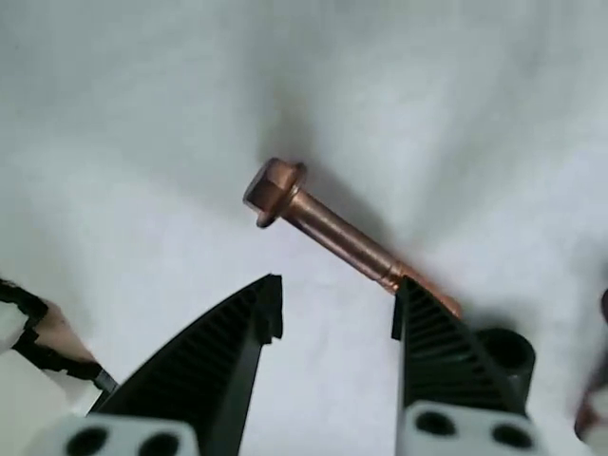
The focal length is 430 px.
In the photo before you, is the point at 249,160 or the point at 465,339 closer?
the point at 465,339

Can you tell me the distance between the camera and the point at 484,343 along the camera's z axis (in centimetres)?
13.1

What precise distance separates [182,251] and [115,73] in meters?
0.060

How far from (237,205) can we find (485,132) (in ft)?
0.239

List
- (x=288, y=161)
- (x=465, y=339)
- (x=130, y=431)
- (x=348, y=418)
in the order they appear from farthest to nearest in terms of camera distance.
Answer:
(x=348, y=418), (x=288, y=161), (x=465, y=339), (x=130, y=431)

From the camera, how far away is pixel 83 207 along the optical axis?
15.3cm

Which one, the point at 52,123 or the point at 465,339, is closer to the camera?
the point at 465,339

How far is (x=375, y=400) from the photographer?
0.165 metres

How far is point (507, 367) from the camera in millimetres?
127

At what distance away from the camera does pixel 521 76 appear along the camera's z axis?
91 millimetres

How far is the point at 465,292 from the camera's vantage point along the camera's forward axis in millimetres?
126

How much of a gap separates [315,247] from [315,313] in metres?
0.028

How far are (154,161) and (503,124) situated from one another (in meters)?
0.098

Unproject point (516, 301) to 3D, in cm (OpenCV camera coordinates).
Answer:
(6.0, 2.1, 12.3)

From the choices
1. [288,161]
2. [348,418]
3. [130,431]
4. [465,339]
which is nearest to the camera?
[130,431]

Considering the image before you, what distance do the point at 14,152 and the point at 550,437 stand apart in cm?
20.9

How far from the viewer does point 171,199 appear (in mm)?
139

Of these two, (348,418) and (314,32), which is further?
(348,418)

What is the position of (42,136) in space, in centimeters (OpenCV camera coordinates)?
(-8.5, -3.0, 14.0)

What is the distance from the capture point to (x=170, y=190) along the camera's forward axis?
13.7cm

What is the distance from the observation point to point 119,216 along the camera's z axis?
150 millimetres

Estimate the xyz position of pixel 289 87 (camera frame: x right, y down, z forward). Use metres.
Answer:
(-0.004, -0.035, 0.108)

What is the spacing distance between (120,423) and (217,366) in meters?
0.024
